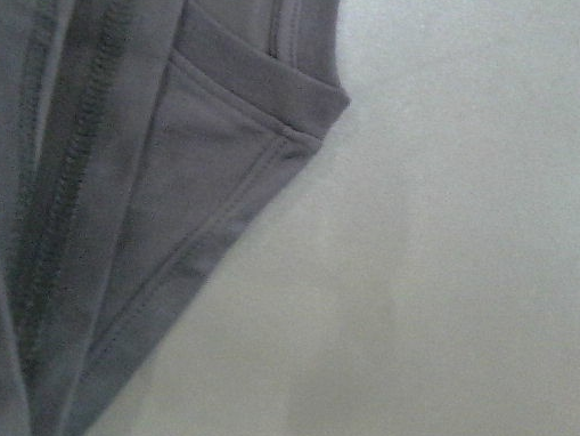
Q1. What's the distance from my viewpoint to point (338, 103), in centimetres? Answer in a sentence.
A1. It's roughly 18.2 cm from the lens.

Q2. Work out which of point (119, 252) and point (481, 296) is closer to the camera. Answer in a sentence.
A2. It looks like point (119, 252) is nearer.

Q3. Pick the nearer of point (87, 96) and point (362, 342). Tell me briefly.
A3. Should be point (87, 96).

